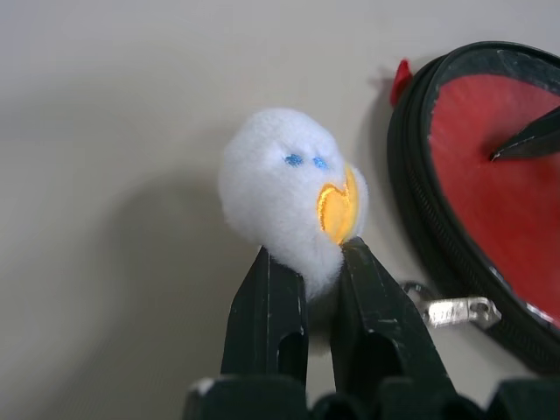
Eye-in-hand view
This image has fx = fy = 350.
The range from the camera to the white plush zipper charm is 75 millimeters.
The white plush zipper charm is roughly 38 millimeters across.
